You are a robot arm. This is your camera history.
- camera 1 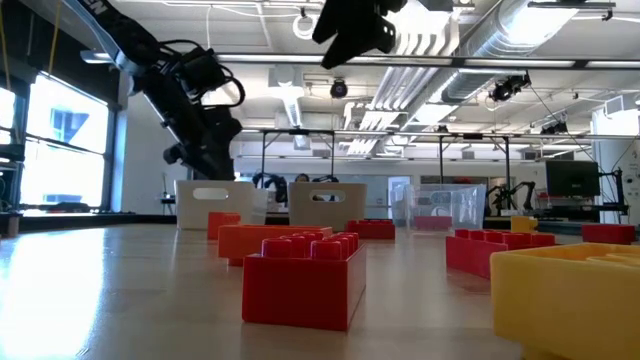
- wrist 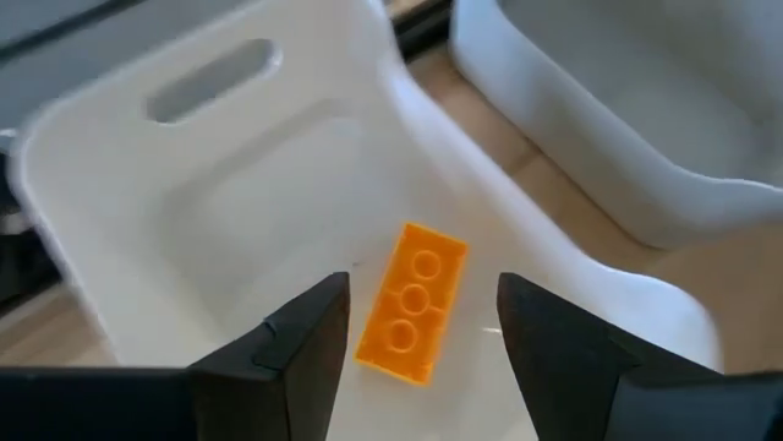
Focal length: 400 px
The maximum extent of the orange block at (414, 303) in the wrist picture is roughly 6.4 cm.
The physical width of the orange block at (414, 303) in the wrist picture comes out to 3.1 cm.
